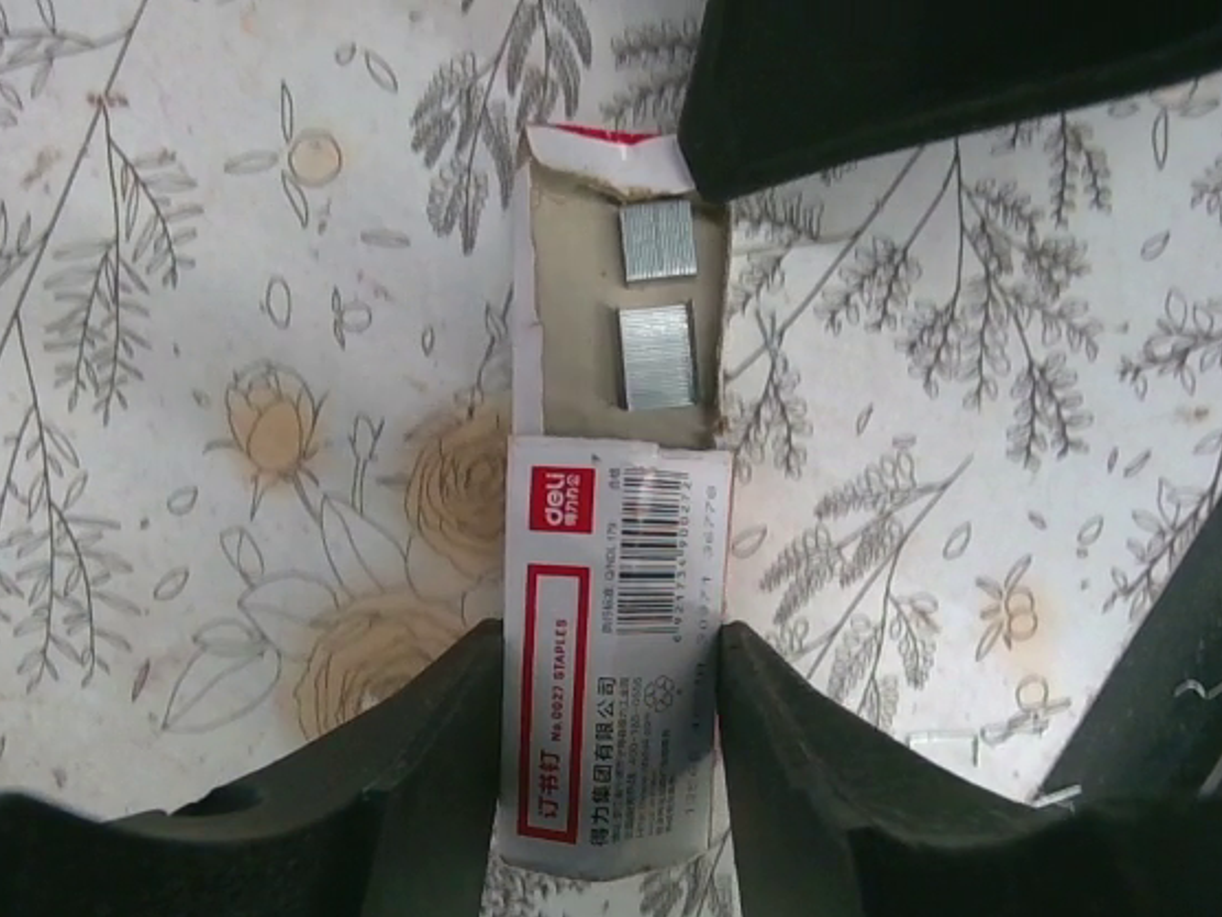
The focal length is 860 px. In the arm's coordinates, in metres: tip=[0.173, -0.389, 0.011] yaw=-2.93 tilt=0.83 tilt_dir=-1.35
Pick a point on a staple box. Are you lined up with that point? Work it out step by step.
Staple box: pixel (623, 544)
Spot straight below the gripper: (609, 639)
Offset right in the picture ≈ 0.002 m
Offset up in the picture ≈ 0.017 m
Picture right, in the arm's axes = (cos(yaw), sin(yaw)) = (cos(-2.93), sin(-2.93)) = (-0.978, -0.210)
Picture up, in the arm's axes = (-sin(yaw), cos(yaw)) = (0.210, -0.978)
Move = offset right × picture right + offset up × picture up = 0.002 × (-0.978, -0.210) + 0.017 × (0.210, -0.978) = (0.002, -0.017) m
Target = tip + move = (0.173, -0.389) + (0.002, -0.017) = (0.175, -0.406) m
Length of the move = √(0.002² + (-0.017)²) = 0.017 m
Lined up (within 0.02 m)? 0.017 < 0.02, so yes
